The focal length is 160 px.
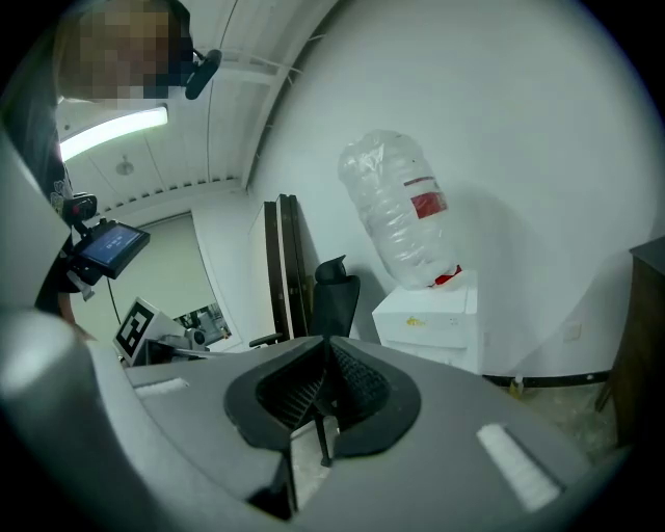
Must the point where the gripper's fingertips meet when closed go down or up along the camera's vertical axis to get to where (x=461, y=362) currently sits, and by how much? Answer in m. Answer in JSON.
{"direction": "down", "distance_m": 0.200}

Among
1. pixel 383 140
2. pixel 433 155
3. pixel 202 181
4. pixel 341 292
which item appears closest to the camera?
pixel 383 140

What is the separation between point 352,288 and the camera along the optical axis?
852mm

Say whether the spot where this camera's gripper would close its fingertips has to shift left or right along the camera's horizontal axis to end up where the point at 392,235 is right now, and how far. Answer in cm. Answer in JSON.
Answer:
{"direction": "right", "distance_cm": 17.6}

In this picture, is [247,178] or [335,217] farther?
[247,178]

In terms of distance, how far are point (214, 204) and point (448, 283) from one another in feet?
9.835

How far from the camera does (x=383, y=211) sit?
0.402 m

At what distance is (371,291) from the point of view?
1.067 m

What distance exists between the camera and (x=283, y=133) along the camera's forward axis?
133.2cm

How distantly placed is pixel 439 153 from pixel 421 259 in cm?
53.8

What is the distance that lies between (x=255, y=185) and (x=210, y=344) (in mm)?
2573

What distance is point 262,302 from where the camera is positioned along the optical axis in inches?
57.25

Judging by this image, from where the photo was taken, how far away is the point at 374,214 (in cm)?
43.2

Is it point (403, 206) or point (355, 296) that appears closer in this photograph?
point (403, 206)

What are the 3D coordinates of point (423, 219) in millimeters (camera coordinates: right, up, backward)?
(224, 102, -339)

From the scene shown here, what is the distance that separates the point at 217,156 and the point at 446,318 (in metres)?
2.756

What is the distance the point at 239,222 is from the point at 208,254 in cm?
69.8

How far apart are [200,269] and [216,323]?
2.838ft

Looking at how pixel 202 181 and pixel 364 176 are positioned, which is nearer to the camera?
pixel 364 176

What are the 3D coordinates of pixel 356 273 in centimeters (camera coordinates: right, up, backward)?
(19.3, -8.6, -112.8)

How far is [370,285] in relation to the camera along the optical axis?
3.479 ft

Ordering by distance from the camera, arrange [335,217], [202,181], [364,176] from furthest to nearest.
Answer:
1. [202,181]
2. [335,217]
3. [364,176]

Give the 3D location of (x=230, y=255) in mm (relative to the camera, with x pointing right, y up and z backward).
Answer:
(-1539, 107, -2169)

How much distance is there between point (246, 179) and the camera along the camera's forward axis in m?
2.212

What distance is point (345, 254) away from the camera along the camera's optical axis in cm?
116.4

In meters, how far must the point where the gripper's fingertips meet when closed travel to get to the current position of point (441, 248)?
0.371

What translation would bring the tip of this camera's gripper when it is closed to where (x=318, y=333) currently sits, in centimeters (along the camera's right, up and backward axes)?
(-7.3, -42.1, -88.4)
